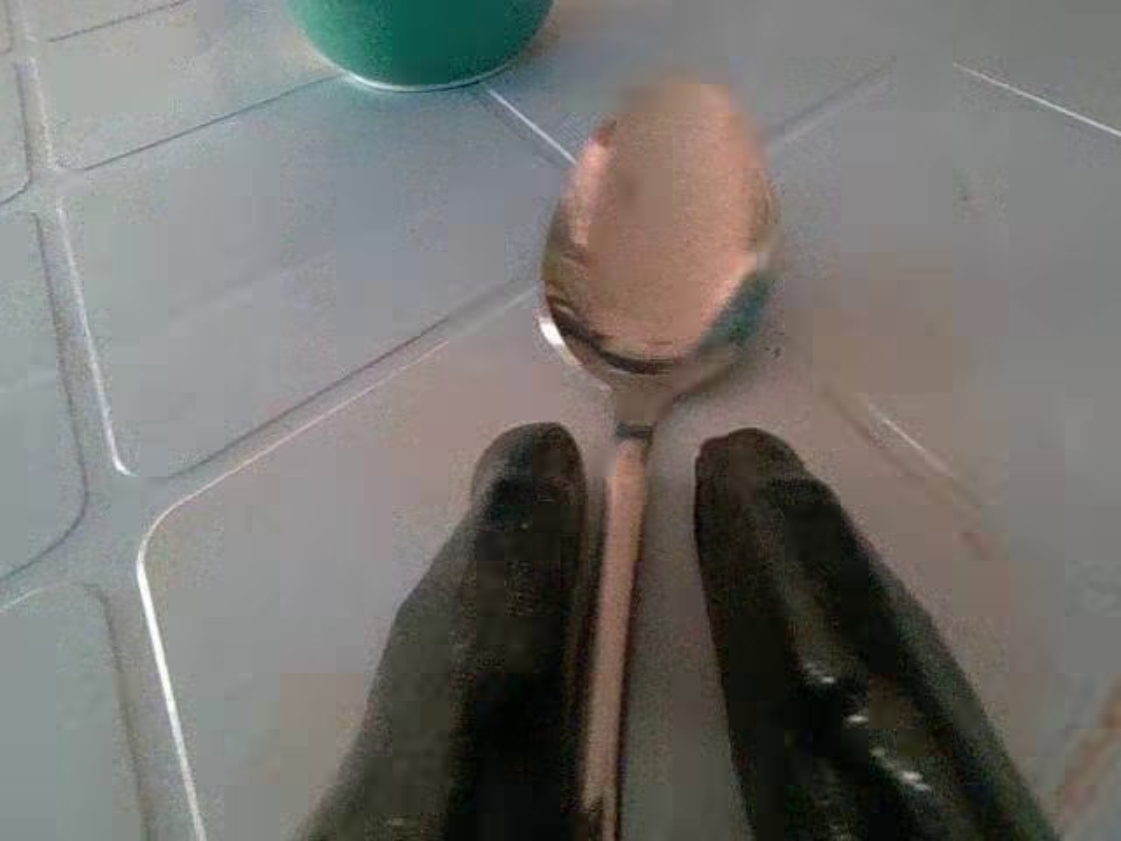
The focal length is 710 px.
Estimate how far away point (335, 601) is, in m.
0.097
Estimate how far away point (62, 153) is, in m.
0.166
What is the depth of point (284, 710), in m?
0.088
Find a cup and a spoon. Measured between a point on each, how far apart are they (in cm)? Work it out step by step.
Cup: pixel (403, 44), depth ≈ 17.3 cm
Spoon: pixel (662, 232), depth ≈ 12.7 cm
Offset across the image ≈ 8.1 cm
Depth offset = 17.3 - 12.7 = 4.6 cm
Total distance = √(offset across the image² + depth offset²) = √(8.1² + 4.6²) = 9.3 cm
